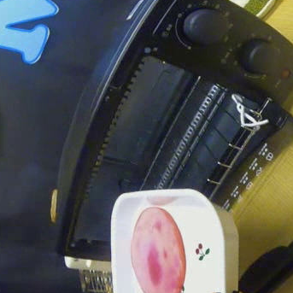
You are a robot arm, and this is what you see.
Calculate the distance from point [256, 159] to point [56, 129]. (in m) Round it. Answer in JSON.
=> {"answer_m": 0.57}
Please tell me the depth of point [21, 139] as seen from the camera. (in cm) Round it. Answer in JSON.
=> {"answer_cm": 72}
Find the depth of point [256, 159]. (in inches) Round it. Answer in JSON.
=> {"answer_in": 11}
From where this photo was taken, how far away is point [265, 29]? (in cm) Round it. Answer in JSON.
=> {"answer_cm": 22}
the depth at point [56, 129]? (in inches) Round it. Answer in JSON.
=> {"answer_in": 28}
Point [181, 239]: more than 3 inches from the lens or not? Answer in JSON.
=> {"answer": true}
